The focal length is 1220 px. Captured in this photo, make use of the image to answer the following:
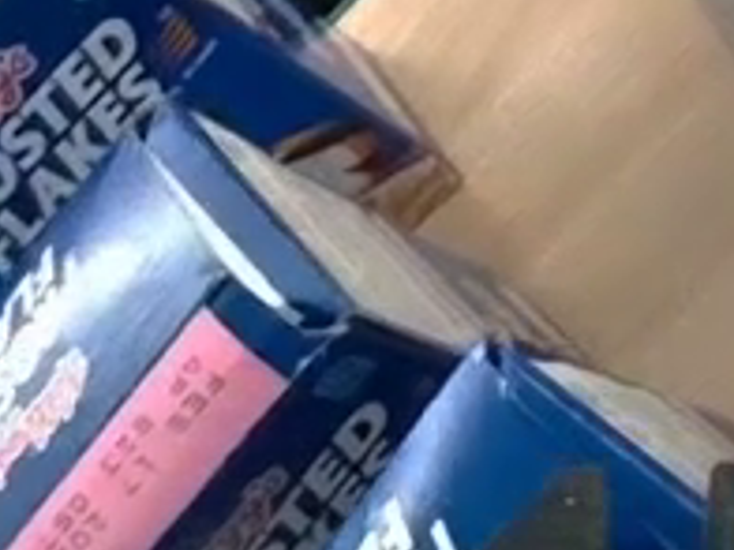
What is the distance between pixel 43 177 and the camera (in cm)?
19.8

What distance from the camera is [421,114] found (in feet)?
0.892

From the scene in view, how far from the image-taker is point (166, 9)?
0.184 m

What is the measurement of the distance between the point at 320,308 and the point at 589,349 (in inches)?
4.79

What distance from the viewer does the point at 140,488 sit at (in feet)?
0.439

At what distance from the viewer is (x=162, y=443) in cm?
13.3

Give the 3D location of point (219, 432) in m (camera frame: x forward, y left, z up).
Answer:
(0.131, 0.015, -0.017)

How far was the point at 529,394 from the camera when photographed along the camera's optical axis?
0.368ft

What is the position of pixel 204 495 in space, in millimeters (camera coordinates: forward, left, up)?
(134, 17, -24)

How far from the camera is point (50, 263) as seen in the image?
146 mm

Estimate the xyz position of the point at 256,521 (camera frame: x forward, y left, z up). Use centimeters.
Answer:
(14.6, 1.2, -2.9)

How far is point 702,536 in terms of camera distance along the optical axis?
106 millimetres

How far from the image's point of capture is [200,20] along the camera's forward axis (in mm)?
189
